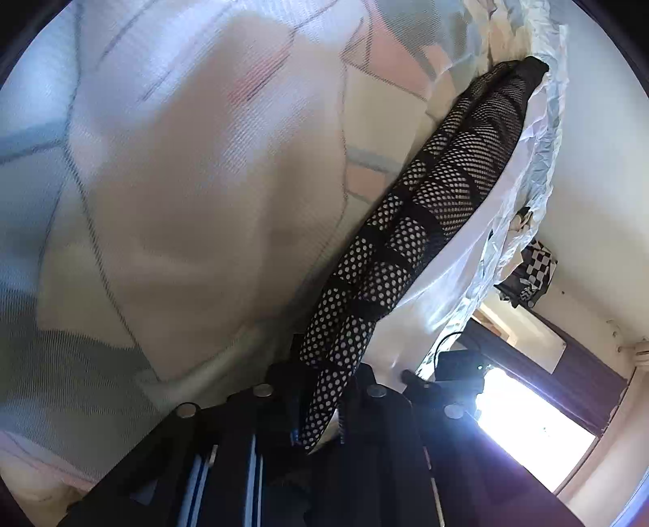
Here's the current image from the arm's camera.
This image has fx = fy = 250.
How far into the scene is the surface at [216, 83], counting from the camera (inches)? The distance from the camera to the surface at [216, 83] comes out to 1.9in.
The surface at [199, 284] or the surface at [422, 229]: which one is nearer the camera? The surface at [199, 284] and the surface at [422, 229] differ in depth, and the closer of them is the surface at [199, 284].
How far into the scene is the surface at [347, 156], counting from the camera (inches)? From the lens, the surface at [347, 156] is about 3.5in away.
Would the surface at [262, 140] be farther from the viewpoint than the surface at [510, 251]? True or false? false
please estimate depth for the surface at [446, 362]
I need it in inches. Looking through the camera, the surface at [446, 362] is about 16.2in away.
